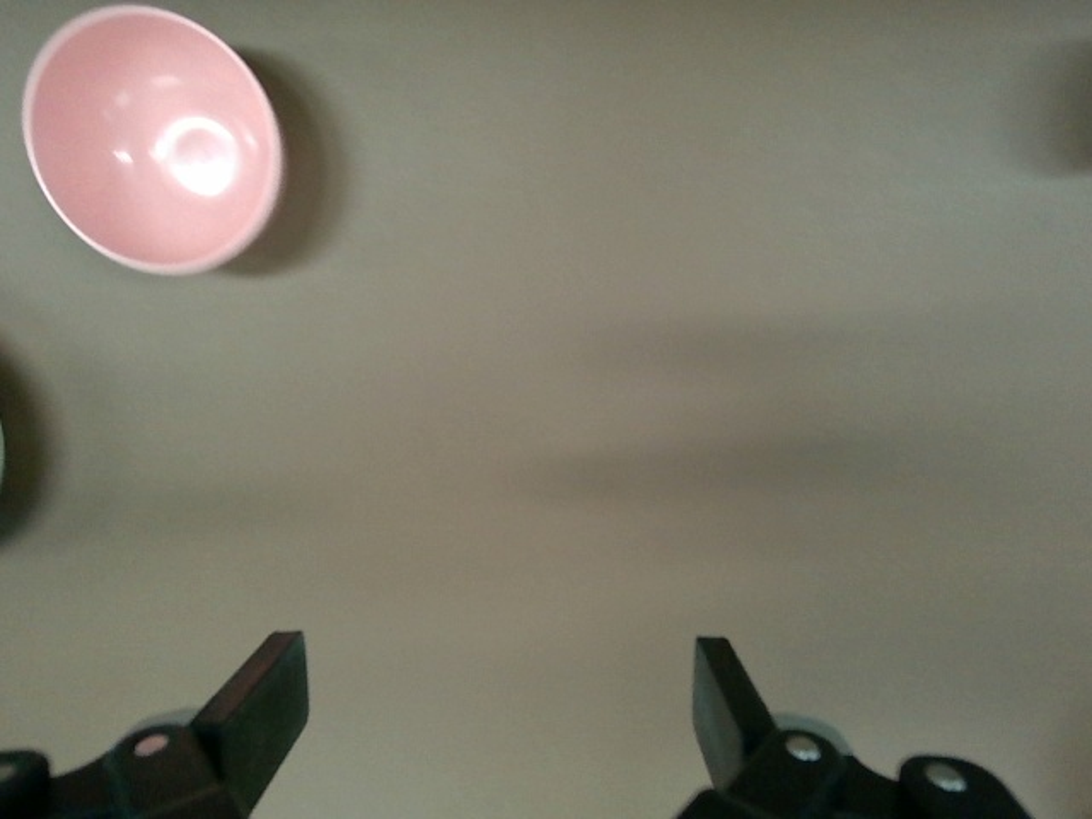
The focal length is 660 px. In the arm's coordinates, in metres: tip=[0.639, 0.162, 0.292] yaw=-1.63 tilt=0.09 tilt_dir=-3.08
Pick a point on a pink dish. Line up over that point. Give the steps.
Pink dish: at (149, 123)
Going straight down, the gripper lands at: (525, 408)
Error right in the picture ≈ -0.225 m
Error up in the picture ≈ 0.183 m
Picture right, in the arm's axes = (cos(yaw), sin(yaw)) = (cos(-1.63), sin(-1.63)) = (-0.059, -0.998)
Picture up, in the arm's axes = (-sin(yaw), cos(yaw)) = (0.998, -0.059)
Move = error right * picture right + error up * picture up = -0.225 * (-0.059, -0.998) + 0.183 * (0.998, -0.059) = (0.196, 0.214) m
Goal = tip + move = (0.639, 0.162) + (0.196, 0.214) = (0.835, 0.376) m
Length of the move = sqrt(0.196^2 + 0.214^2) = 0.290 m
Lined up to begin with (within 0.02 m)? 0.290 >= 0.02, so no
